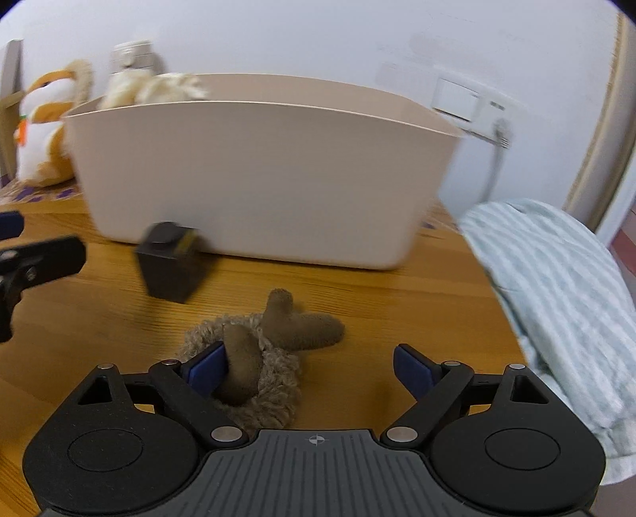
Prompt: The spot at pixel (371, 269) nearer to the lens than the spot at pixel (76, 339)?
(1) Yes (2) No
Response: (2) No

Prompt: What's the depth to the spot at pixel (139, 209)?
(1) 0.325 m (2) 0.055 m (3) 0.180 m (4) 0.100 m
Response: (3) 0.180 m

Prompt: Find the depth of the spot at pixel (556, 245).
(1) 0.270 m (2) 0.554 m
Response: (1) 0.270 m

